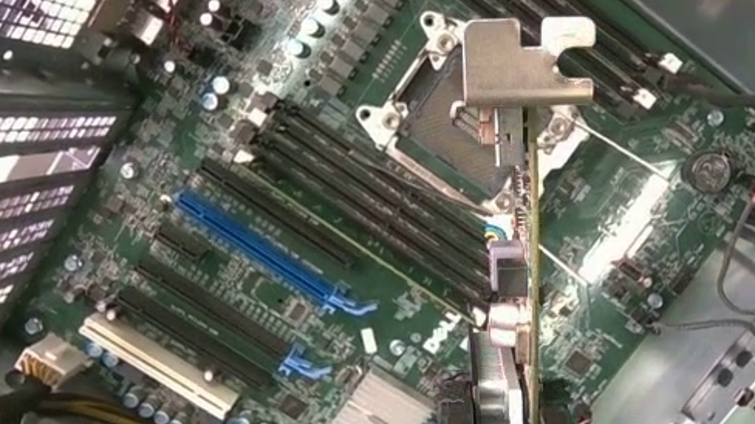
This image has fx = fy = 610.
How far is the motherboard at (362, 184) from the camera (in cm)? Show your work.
Real size ≈ 29.8 cm
Edges: (133, 30), (623, 360)
Size in the image = √((623 - 133)² + (360 - 30)²) = 591 px
Distance = focal length · real size / size in the image = 610 · 29.8 / 591 = 30.8 cm
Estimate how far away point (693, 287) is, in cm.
33.2
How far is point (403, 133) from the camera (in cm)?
30.6
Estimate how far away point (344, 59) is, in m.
0.297
